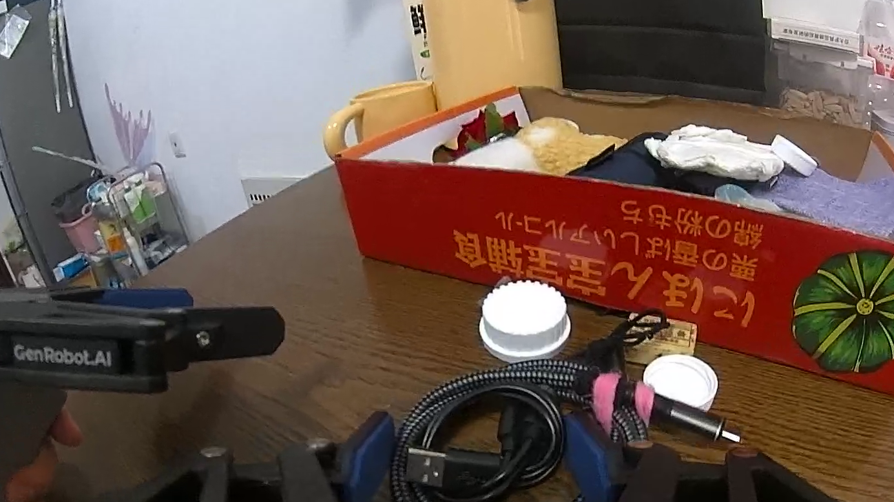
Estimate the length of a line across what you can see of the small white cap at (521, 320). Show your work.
Real size: about 3.9 cm
Opposite edges: (479, 326), (567, 315)
Apparent size = sqrt((567 - 479)^2 + (326 - 315)^2) = 89 px
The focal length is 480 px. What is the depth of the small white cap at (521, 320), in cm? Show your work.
Distance = focal length * real size / apparent size = 480 * 3.9 / 89 = 21.0 cm
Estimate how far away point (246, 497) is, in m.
0.083
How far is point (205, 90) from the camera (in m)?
1.091
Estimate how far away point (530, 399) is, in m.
0.151
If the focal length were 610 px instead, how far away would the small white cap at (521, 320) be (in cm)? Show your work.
Distance = focal length * real size / apparent size = 610 * 3.9 / 89 = 26.7 cm
